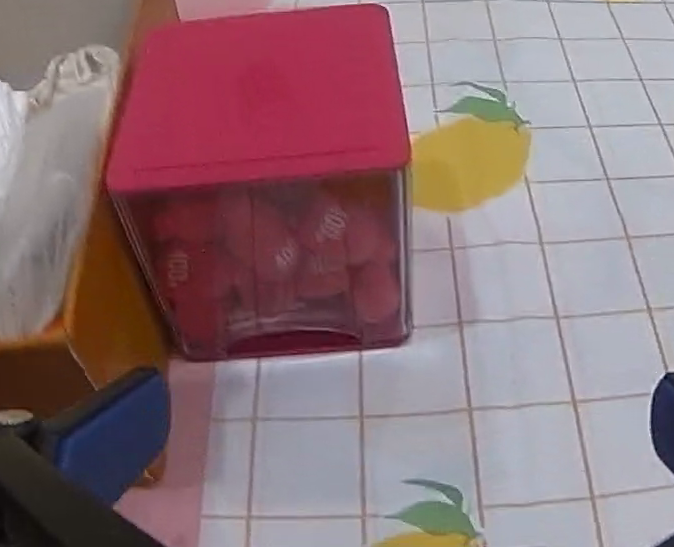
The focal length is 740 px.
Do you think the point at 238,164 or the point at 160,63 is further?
the point at 160,63

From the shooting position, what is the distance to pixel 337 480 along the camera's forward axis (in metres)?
0.312

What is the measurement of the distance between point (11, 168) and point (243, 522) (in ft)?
0.621

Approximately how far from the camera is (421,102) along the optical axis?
0.461 m

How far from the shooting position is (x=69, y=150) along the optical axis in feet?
1.039

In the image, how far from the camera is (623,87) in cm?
46.0

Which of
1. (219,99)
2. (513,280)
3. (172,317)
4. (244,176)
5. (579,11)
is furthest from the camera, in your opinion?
(579,11)

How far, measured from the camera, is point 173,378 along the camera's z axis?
35.0 centimetres

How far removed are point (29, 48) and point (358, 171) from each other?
30.6 cm

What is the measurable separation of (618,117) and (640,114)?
1.6 centimetres

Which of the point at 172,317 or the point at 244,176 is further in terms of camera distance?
the point at 172,317

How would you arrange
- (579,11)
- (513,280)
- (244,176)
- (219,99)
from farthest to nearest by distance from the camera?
(579,11)
(513,280)
(219,99)
(244,176)

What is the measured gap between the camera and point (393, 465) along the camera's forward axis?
0.313 metres

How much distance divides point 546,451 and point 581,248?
0.391ft

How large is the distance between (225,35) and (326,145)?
92 millimetres

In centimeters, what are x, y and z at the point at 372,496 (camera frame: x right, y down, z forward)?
(1.4, 9.4, 30.6)

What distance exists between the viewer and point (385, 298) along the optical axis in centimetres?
32.8

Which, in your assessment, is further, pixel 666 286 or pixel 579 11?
pixel 579 11

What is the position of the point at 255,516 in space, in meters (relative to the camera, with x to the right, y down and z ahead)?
(-0.036, 0.103, 0.304)

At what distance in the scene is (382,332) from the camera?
0.343m

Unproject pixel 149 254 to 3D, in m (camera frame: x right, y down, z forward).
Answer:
(-0.077, -0.007, 0.299)

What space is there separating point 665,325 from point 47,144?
12.27 inches

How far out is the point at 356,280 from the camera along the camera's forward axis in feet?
1.046
